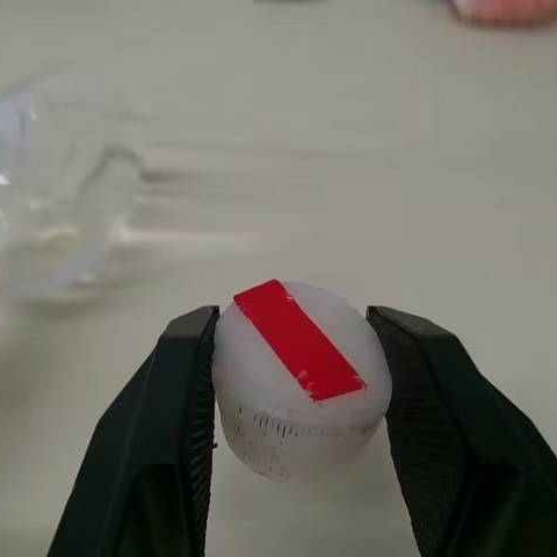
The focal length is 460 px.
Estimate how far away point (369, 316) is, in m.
0.10
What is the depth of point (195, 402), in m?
0.07
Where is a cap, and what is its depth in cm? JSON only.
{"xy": [299, 376], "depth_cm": 7.5}
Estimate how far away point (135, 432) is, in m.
0.06
